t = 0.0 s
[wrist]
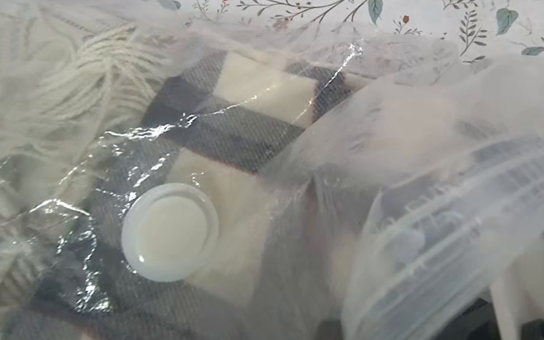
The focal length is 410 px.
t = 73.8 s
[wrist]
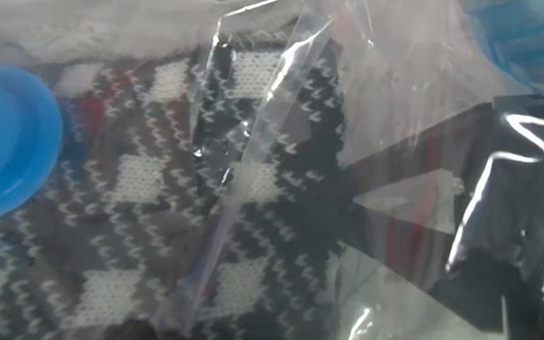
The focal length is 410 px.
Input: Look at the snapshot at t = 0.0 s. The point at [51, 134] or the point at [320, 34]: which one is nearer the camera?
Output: point at [51, 134]
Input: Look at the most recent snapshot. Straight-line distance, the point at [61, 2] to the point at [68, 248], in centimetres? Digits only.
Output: 16.8
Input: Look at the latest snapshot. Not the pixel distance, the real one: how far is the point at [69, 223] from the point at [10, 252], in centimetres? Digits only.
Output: 1.8
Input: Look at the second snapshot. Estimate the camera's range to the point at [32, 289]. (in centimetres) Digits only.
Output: 15.9
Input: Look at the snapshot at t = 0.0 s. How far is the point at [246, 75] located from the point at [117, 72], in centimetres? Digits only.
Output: 9.1
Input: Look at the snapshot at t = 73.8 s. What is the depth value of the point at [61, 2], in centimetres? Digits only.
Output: 26.6
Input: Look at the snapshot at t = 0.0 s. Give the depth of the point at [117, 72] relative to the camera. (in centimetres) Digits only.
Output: 32.6
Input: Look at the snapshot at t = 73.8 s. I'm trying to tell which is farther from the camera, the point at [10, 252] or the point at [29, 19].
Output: point at [29, 19]
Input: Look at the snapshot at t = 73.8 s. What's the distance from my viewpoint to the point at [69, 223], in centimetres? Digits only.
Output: 16.3
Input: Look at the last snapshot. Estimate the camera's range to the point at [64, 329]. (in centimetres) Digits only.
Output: 15.5
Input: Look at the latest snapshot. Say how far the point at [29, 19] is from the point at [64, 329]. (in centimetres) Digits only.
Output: 18.7
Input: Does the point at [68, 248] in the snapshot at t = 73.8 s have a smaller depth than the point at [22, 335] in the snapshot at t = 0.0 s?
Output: yep
